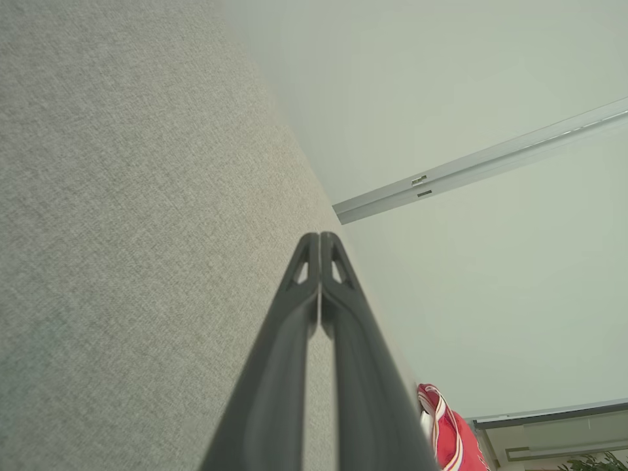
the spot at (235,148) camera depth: 27.2 centimeters
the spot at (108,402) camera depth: 14.0 centimeters
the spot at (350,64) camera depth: 65.2 centimeters
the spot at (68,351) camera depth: 13.1 centimeters
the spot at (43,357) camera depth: 12.4 centimeters
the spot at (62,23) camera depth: 16.2 centimeters
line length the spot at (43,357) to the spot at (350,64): 69.4 centimeters
